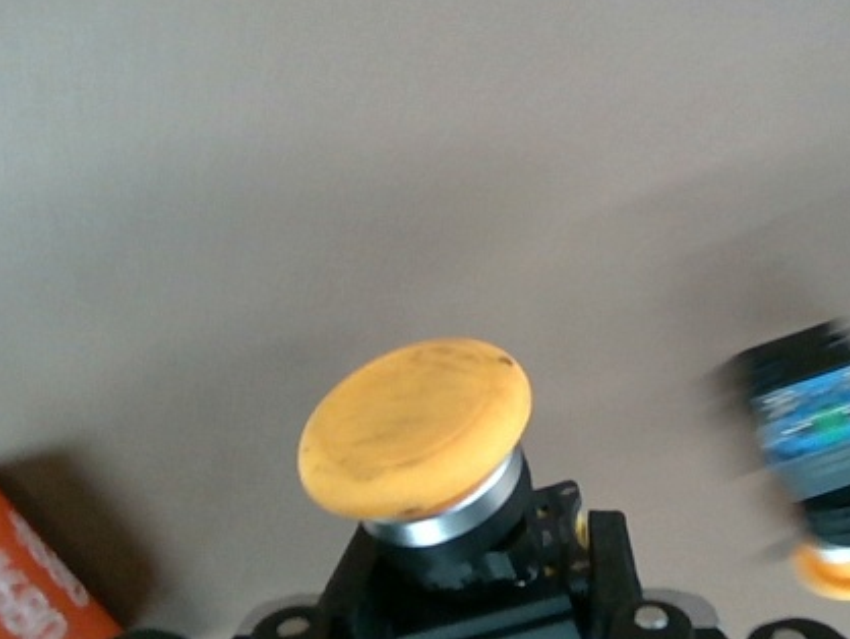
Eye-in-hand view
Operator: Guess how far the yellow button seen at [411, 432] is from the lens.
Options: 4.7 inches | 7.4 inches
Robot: 4.7 inches
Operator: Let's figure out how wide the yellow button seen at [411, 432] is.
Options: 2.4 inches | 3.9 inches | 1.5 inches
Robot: 1.5 inches
